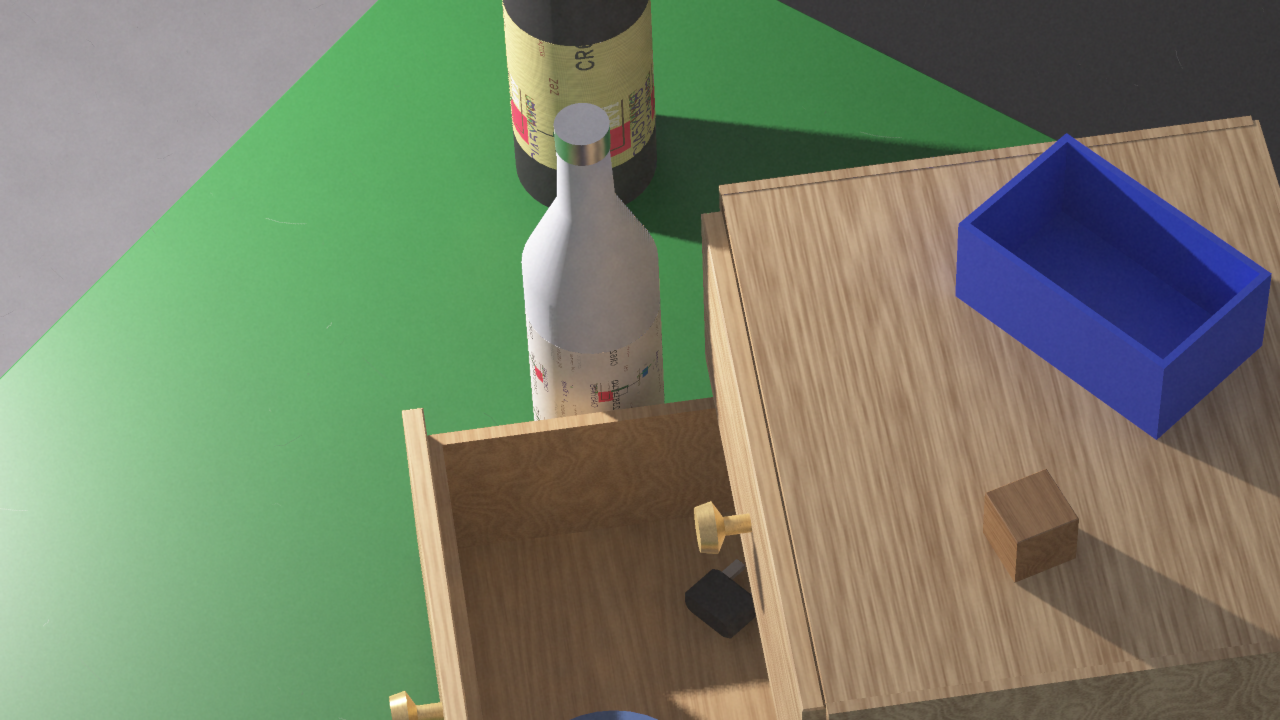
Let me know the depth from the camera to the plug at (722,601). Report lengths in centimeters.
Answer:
approximately 248 centimeters
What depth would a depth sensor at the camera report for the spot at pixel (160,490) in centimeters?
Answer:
approximately 257 centimeters
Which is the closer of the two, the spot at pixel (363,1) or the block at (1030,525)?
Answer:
the block at (1030,525)
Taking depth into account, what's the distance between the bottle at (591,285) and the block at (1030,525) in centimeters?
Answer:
approximately 35 centimeters
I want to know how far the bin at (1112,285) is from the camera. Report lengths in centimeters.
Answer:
approximately 229 centimeters
